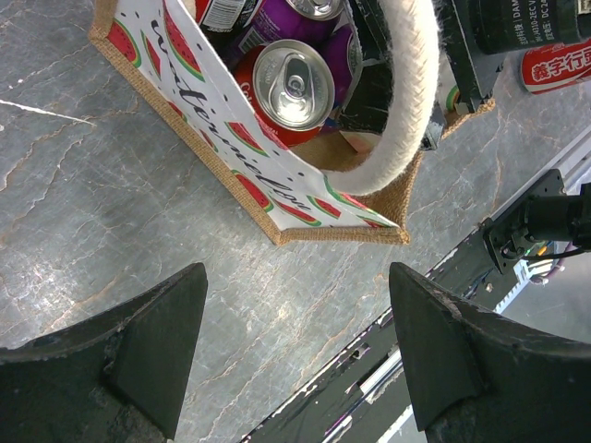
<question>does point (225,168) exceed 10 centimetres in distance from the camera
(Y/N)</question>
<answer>Y</answer>
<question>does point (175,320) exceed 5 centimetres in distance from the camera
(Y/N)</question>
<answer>Y</answer>
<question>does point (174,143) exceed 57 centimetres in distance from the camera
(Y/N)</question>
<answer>N</answer>
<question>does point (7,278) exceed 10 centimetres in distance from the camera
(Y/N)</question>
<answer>Y</answer>
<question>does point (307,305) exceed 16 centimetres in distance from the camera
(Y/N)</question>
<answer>Y</answer>
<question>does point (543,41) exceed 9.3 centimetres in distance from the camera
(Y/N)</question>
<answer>Y</answer>
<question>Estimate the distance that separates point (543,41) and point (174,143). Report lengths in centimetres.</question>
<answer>24.8 centimetres</answer>
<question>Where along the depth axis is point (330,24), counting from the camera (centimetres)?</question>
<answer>22.7 centimetres</answer>
